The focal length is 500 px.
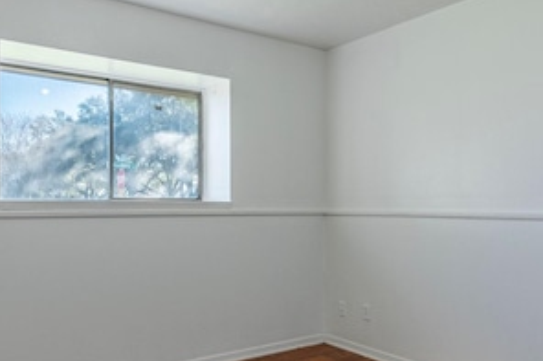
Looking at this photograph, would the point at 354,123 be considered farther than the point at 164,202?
Yes

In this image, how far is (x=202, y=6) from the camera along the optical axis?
11.1 ft

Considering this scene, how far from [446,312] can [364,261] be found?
2.53 feet

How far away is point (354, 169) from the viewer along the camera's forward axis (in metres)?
4.10

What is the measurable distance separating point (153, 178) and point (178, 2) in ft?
4.06

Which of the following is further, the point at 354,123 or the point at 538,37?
the point at 354,123

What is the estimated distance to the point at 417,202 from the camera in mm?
3624

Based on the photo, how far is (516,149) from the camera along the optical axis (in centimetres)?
312

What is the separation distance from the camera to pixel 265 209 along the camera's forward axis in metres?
3.92

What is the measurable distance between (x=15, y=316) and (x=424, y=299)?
2.65 meters

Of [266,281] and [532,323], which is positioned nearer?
[532,323]

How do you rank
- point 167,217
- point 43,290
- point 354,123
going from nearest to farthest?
1. point 43,290
2. point 167,217
3. point 354,123

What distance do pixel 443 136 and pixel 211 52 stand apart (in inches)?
68.2

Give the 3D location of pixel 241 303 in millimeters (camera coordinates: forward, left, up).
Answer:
(3728, 244, -940)

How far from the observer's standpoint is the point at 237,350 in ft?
12.0

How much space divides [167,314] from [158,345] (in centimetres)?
22

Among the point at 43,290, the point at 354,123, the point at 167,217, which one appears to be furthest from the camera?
the point at 354,123

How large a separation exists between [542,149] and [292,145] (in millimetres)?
1800

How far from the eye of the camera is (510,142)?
3.15m

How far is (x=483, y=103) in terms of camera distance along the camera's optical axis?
329cm

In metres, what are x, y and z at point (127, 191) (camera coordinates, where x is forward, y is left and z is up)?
(3.51, 1.05, -0.08)

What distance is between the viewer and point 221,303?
3.62 metres

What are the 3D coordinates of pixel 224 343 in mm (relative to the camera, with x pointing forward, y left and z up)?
(3611, 359, -1215)
